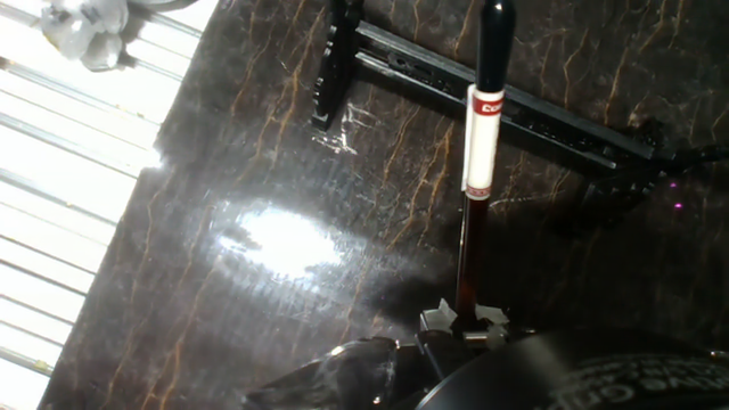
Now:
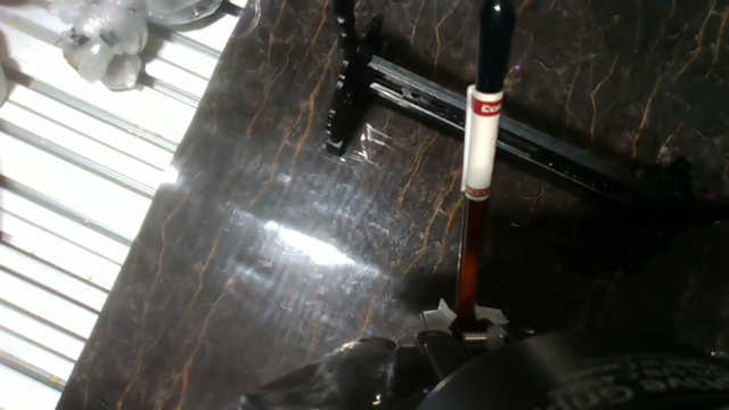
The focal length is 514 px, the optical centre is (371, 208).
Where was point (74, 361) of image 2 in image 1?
[61, 345]
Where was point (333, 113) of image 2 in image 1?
[321, 81]
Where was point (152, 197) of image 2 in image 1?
[136, 177]
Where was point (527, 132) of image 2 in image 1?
[510, 92]
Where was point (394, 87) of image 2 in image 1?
[379, 55]
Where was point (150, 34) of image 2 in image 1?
[131, 14]
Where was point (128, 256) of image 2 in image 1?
[114, 237]
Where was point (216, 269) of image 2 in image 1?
[205, 245]
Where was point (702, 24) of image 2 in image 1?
[662, 0]
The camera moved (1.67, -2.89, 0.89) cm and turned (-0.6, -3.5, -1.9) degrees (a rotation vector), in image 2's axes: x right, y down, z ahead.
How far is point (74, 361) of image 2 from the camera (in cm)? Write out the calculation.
In image 1: (61, 345)
Lens distortion: small
Corrected for the turn = (61, 345) rotated by (0.6, 3.5, 1.9) degrees = (99, 325)
Parallax in y = 325 - 361 = -36 px
Pixels from centre = 325 - 208 = 117 px
Depth = (focal length · move down - pixels from centre · move ahead) / parallax = (514 · (-2.89) - 117 · 0.89) / (-36) = (-1485.46 - 104.13) / (-36) = -1589.59 / (-36) = 44.2 cm
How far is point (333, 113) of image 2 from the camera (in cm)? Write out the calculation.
In image 1: (321, 81)
Lens distortion: small
Corrected for the turn = (321, 81) rotated by (0.6, 3.5, 1.9) degrees = (357, 75)
Parallax in y = 75 - 113 = -38 px
Pixels from centre = 75 - 208 = -133 px
Depth = (focal length · move down - pixels from centre · move ahead) / parallax = (514 · (-2.89) - (-133) · 0.89) / (-38) = (-1485.46 - (-118.37)) / (-38) = -1367.09 / (-38) = 36.0 cm
